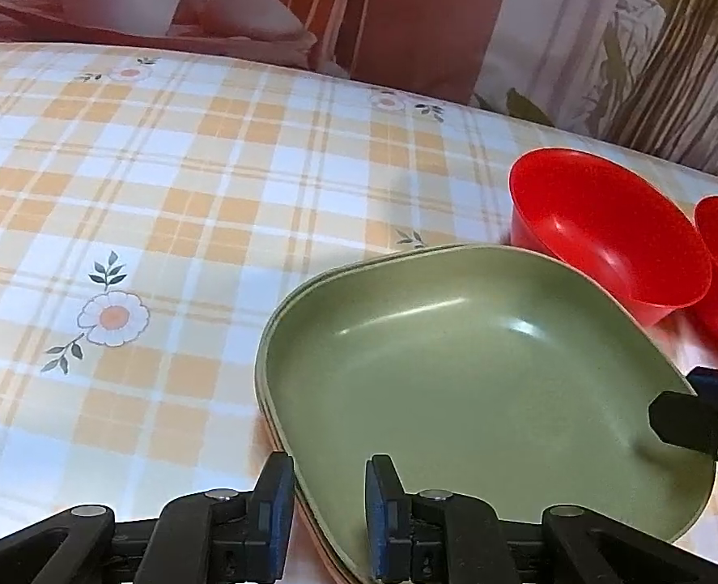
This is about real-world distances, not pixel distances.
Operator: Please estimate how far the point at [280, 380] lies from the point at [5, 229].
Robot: 18.2 cm.
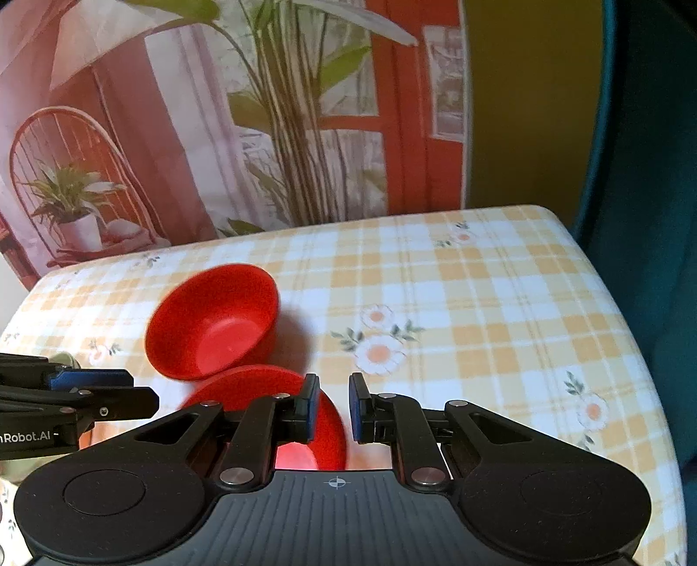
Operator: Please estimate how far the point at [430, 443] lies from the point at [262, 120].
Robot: 42.0 cm.
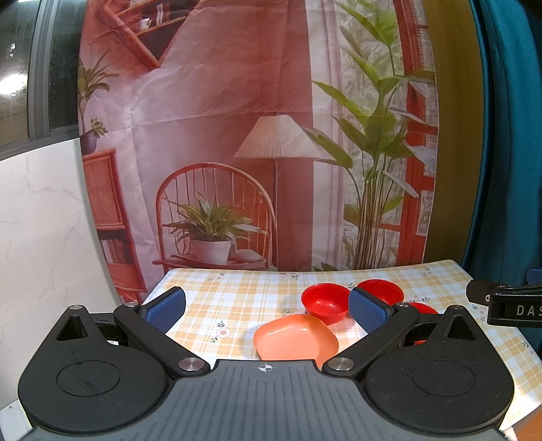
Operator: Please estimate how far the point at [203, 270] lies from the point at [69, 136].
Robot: 86.8 cm.
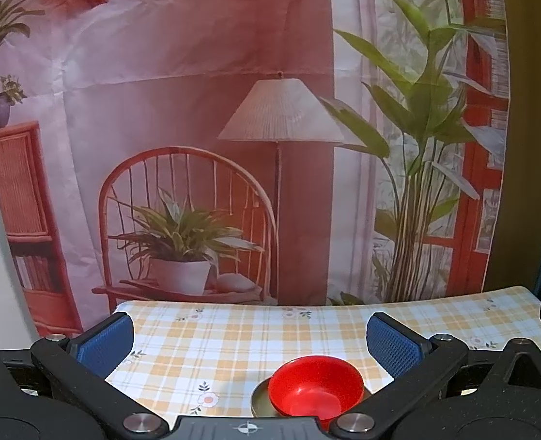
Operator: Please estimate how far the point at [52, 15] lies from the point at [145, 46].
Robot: 26.6 cm.
